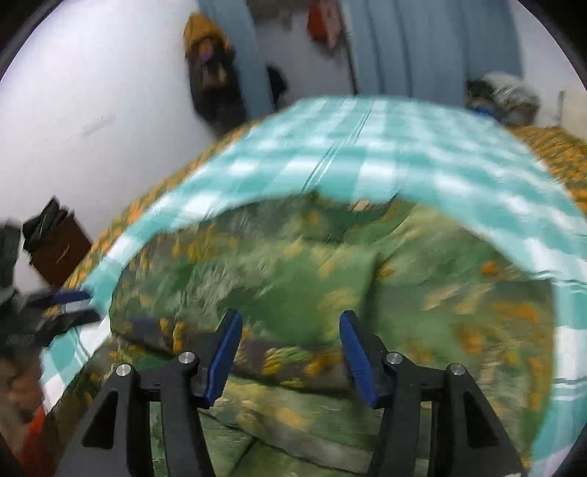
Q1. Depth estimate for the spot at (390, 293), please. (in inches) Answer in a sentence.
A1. The spot at (390, 293) sits 7.1 in from the camera.

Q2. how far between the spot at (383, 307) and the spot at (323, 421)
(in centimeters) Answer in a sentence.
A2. Going straight from the spot at (383, 307) to the spot at (323, 421) covers 10.0 cm.

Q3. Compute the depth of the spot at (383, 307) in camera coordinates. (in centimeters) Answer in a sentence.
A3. The spot at (383, 307) appears at a camera distance of 16.9 cm.

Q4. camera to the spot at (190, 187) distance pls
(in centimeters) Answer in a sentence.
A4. From the viewpoint of this photo, the spot at (190, 187) is 52.8 cm away.

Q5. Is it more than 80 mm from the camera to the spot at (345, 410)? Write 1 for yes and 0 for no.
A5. 1

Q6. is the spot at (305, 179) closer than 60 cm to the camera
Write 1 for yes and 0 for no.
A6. 1

